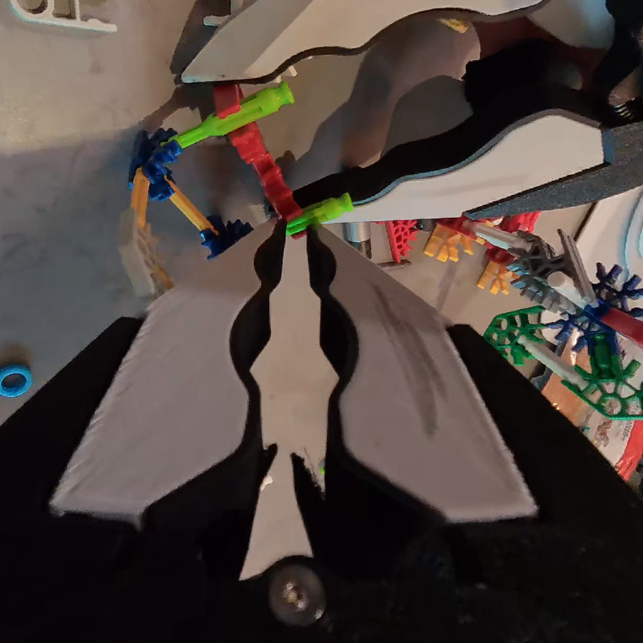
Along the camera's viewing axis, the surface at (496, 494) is sixty-nine millimetres out.
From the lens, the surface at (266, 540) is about two hundred forty-seven millimetres away.
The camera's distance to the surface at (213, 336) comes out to ninety-one millimetres.
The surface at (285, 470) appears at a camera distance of two hundred thirty-five millimetres.
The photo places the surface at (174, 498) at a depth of sixty-six millimetres.
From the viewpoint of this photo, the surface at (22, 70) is one hundred fourteen millimetres away.
